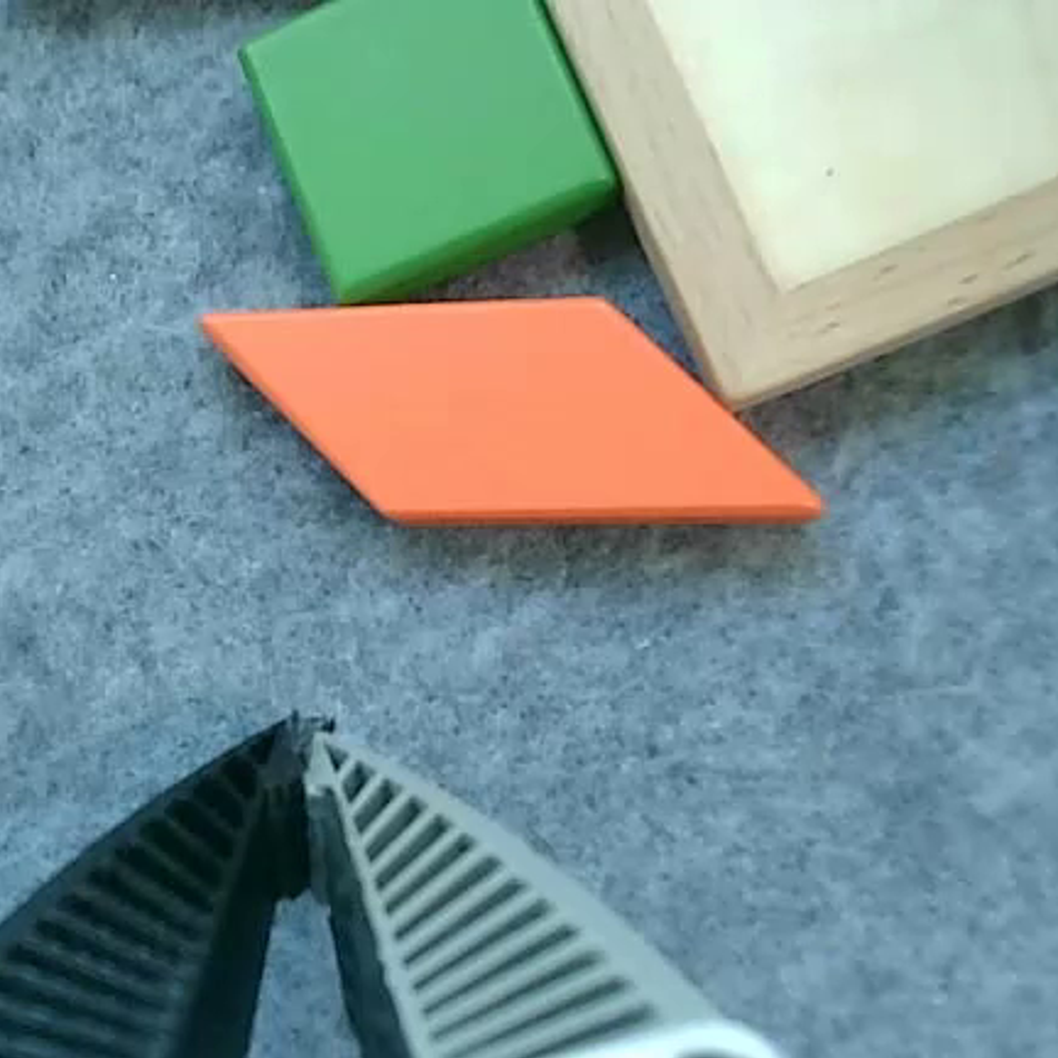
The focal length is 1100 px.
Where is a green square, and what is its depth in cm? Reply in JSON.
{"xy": [424, 135], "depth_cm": 12.8}
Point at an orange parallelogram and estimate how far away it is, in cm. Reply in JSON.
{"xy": [517, 407], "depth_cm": 12.5}
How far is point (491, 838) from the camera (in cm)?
10.3
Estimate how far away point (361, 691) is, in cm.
13.6
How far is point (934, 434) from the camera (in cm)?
12.6
